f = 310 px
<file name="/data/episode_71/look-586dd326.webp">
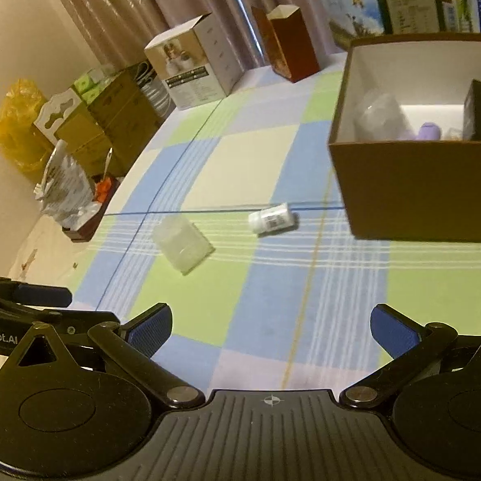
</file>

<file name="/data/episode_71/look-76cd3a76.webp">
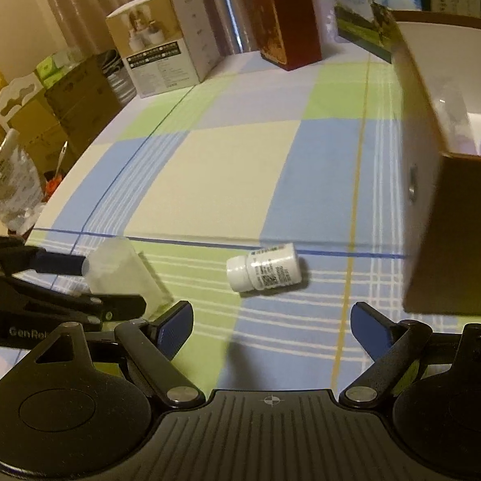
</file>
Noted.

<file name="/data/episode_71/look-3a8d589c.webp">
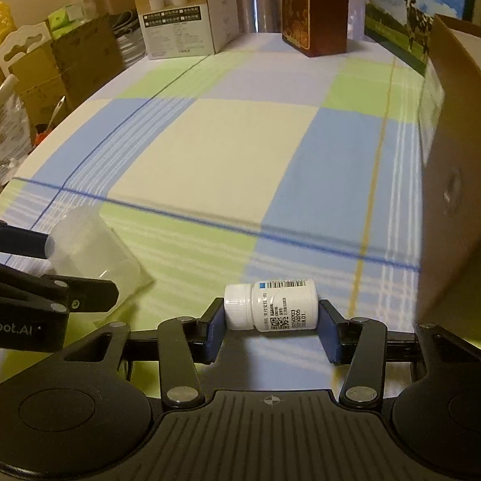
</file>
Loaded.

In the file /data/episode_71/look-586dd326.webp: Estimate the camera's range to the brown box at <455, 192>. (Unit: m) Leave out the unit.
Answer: 0.210
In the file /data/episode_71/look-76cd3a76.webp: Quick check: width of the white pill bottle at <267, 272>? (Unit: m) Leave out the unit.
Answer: 0.027
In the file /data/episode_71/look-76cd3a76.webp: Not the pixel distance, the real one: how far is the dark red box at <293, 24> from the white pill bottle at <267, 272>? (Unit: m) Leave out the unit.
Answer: 0.378
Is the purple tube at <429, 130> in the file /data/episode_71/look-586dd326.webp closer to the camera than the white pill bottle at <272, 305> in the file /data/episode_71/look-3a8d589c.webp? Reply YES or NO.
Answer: NO
